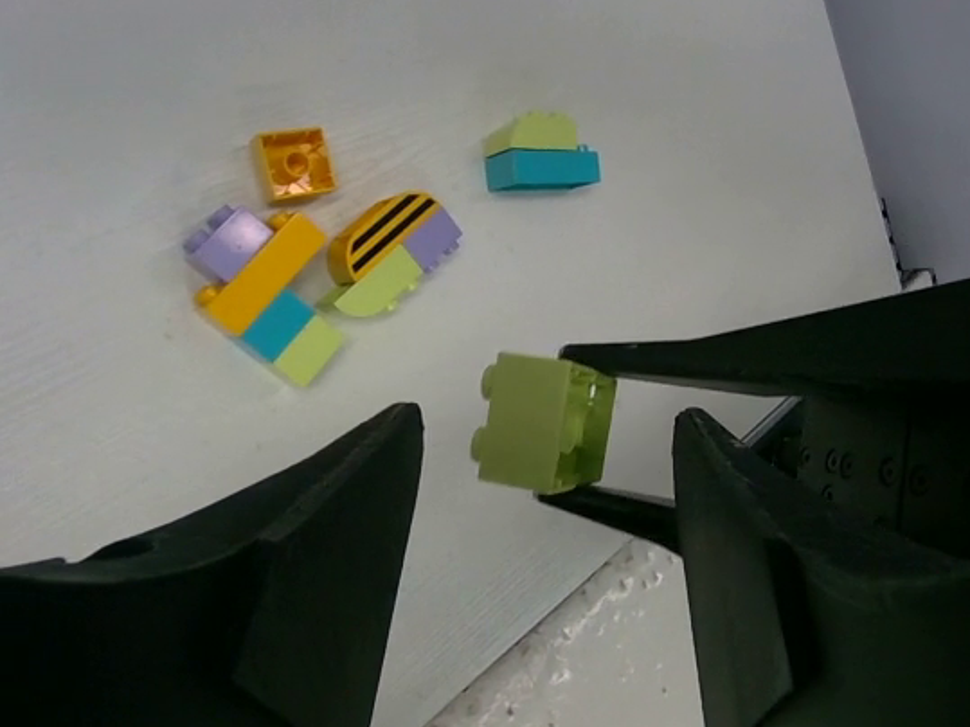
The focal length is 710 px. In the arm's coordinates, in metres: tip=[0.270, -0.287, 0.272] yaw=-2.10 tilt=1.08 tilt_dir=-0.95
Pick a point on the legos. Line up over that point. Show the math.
Legos: at (272, 279)
Going straight down, the gripper lands at: (249, 392)
Gap right in the picture ≈ 0.001 m
Gap up in the picture ≈ 0.052 m
Picture right, in the arm's axes = (cos(yaw), sin(yaw)) = (cos(-2.10), sin(-2.10)) = (-0.505, -0.863)
Picture up, in the arm's axes = (-sin(yaw), cos(yaw)) = (0.863, -0.505)
Move = gap right × picture right + gap up × picture up = 0.001 × (-0.505, -0.863) + 0.052 × (0.863, -0.505) = (0.044, -0.027) m
Goal = tip + move = (0.270, -0.287) + (0.044, -0.027) = (0.314, -0.314) m
Length of the move = √(0.044² + (-0.027)²) = 0.052 m
Lined up already (within 0.02 m)? 0.052 ≥ 0.02, so no
